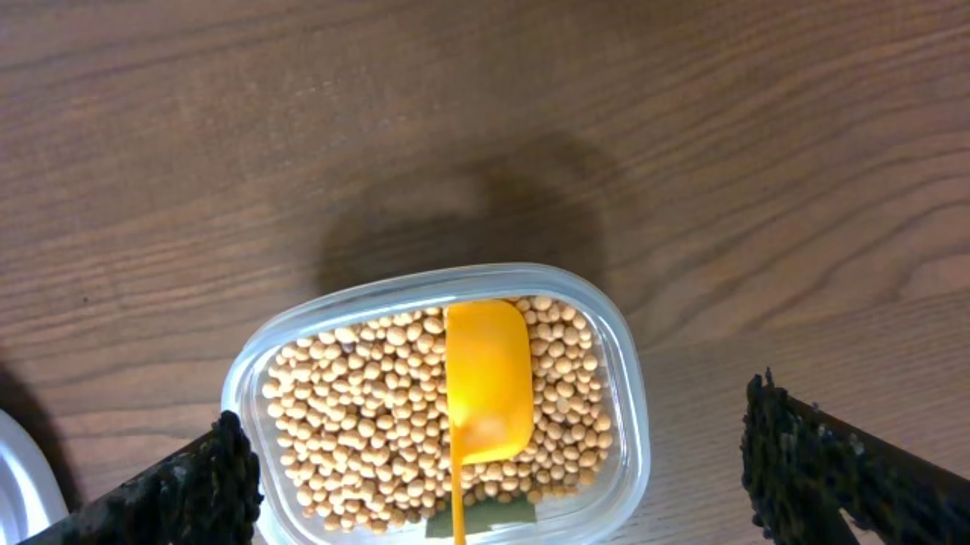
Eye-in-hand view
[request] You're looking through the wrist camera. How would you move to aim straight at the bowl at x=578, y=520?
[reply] Right by 40 millimeters; down by 107 millimeters
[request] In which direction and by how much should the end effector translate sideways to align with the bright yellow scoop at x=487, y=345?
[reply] Right by 2 millimeters
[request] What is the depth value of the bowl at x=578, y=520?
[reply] Approximately 202 millimeters
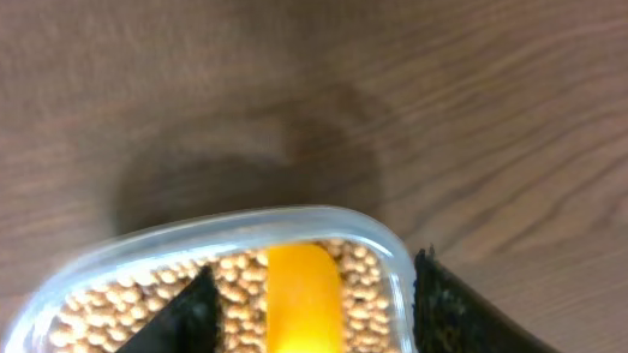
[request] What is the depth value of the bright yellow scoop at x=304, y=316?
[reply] Approximately 154 millimeters
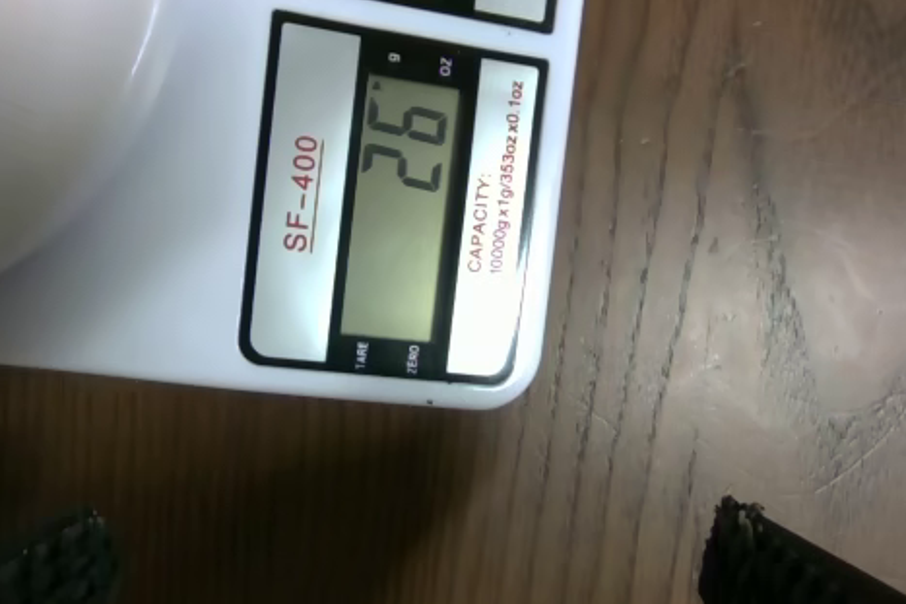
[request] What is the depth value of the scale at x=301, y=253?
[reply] Approximately 125 millimeters
